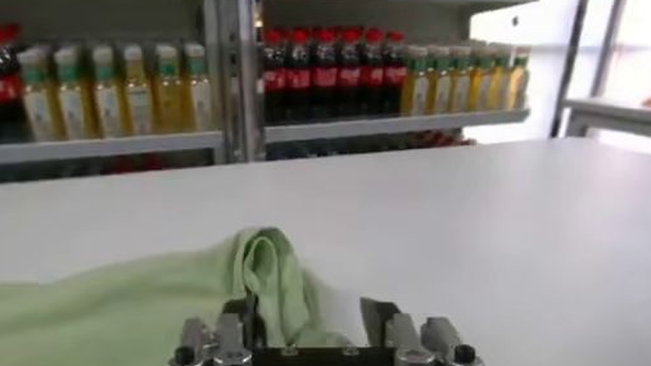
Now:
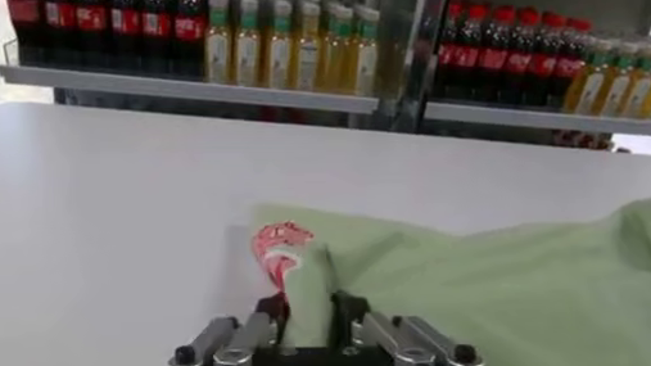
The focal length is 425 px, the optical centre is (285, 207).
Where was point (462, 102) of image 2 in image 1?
[307, 121]
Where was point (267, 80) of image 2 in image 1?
[101, 130]
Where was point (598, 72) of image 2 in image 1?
[423, 76]
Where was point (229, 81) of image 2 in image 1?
[59, 137]
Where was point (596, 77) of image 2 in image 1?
[422, 81]
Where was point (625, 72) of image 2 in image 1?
[446, 73]
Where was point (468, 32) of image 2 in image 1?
[295, 56]
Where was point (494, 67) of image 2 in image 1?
[328, 84]
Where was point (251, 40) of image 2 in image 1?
[73, 92]
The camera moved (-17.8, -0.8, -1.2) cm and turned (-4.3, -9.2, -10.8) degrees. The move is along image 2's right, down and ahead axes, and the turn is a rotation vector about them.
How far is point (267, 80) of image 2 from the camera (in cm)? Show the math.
Same point in image 1: (101, 130)
Lens distortion: small
Without the rotation = (101, 130) rotated by (4.3, 9.2, 10.8) degrees = (194, 75)
Disparity in x = 194 − 267 = -73 px
Pixels from centre = 194 − 285 = -91 px
Depth = (focal length × move right − pixels from centre × move ahead) ÷ disparity = (425 × (-17.8) − (-91) × (-1.2)) ÷ (-73) = (-7565 − 109.2) ÷ (-73) = -7674.2 ÷ (-73) = 105.1 cm
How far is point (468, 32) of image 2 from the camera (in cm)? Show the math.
Same point in image 1: (295, 56)
Lens distortion: small
Without the rotation = (295, 56) rotated by (4.3, 9.2, 10.8) degrees = (398, 27)
Disparity in x = 398 − 468 = -70 px
Pixels from centre = 398 − 285 = 113 px
Depth = (focal length × move right − pixels from centre × move ahead) ÷ disparity = (425 × (-17.8) − 113 × (-1.2)) ÷ (-70) = (-7565 − (-135.6)) ÷ (-70) = -7429.4 ÷ (-70) = 106.1 cm
